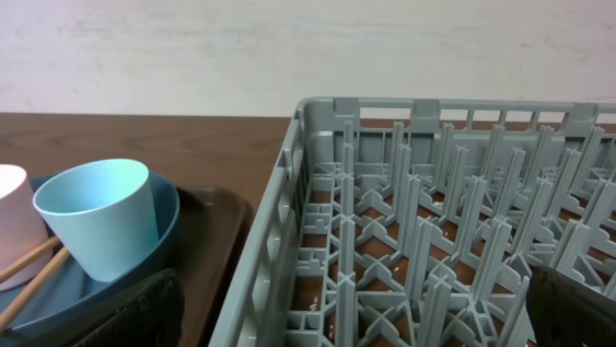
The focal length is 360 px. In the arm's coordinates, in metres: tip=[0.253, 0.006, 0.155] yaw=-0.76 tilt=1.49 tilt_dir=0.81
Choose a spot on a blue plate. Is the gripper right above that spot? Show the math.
Blue plate: pixel (71, 291)
Where the gripper would land: below the picture
Error right in the picture ≈ -0.226 m
Error up in the picture ≈ 0.134 m
Picture right, in the arm's axes = (cos(yaw), sin(yaw)) = (cos(-0.76), sin(-0.76)) = (0.725, -0.689)
Picture up, in the arm's axes = (-sin(yaw), cos(yaw)) = (0.689, 0.725)
Move = error right × picture right + error up × picture up = -0.226 × (0.725, -0.689) + 0.134 × (0.689, 0.725) = (-0.072, 0.253) m
Goal = tip + move = (0.253, 0.006) + (-0.072, 0.253) = (0.181, 0.259) m
Distance to move = √((-0.072)² + 0.253²) = 0.263 m
Lined up (within 0.02 m)? 0.263 ≥ 0.02, so no
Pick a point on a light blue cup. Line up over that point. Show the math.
Light blue cup: pixel (111, 219)
Where the gripper would land: below the picture
Error right in the picture ≈ -0.174 m
Error up in the picture ≈ 0.140 m
Picture right, in the arm's axes = (cos(yaw), sin(yaw)) = (cos(-0.76), sin(-0.76)) = (0.725, -0.689)
Picture up, in the arm's axes = (-sin(yaw), cos(yaw)) = (0.689, 0.725)
Move = error right × picture right + error up × picture up = -0.174 × (0.725, -0.689) + 0.140 × (0.689, 0.725) = (-0.030, 0.221) m
Goal = tip + move = (0.253, 0.006) + (-0.030, 0.221) = (0.223, 0.227) m
Distance to move = √((-0.030)² + 0.221²) = 0.223 m
Lined up already (within 0.02 m)? 0.223 ≥ 0.02, so no
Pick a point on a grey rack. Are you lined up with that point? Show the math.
Grey rack: pixel (465, 212)
Where the gripper would land: below the picture
Error right in the picture ≈ 0.101 m
Error up in the picture ≈ 0.187 m
Picture right, in the arm's axes = (cos(yaw), sin(yaw)) = (cos(-0.76), sin(-0.76)) = (0.725, -0.689)
Picture up, in the arm's axes = (-sin(yaw), cos(yaw)) = (0.689, 0.725)
Move = error right × picture right + error up × picture up = 0.101 × (0.725, -0.689) + 0.187 × (0.689, 0.725) = (0.202, 0.066) m
Goal = tip + move = (0.253, 0.006) + (0.202, 0.066) = (0.455, 0.072) m
Distance to move = √(0.202² + 0.066²) = 0.213 m
Lined up (within 0.02 m)? 0.213 ≥ 0.02, so no
